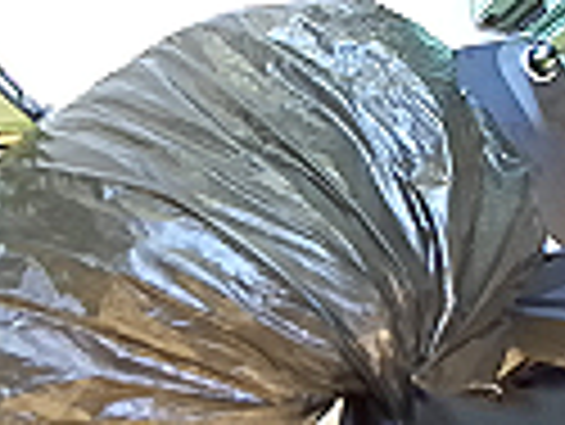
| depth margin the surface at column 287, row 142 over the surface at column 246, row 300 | 2cm |
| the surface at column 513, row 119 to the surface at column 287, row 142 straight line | 51cm |
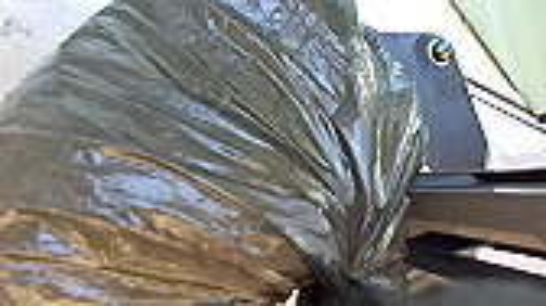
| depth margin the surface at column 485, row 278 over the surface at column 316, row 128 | 5cm |
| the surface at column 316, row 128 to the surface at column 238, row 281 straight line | 7cm |
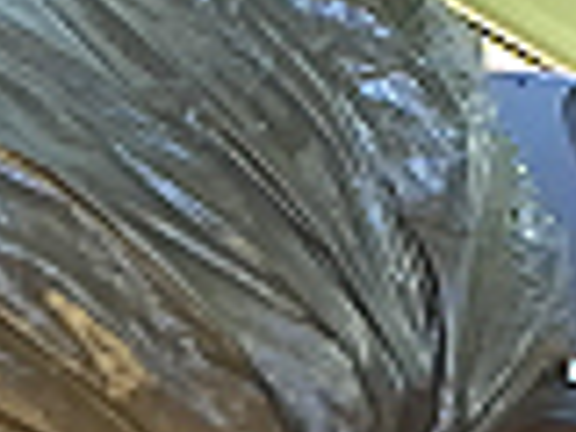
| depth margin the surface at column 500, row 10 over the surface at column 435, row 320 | 87cm |
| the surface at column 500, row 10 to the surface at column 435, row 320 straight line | 97cm |
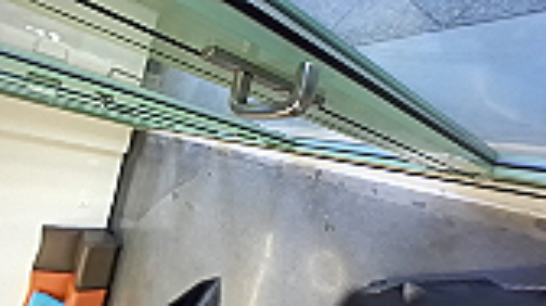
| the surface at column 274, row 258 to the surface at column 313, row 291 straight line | 35cm |
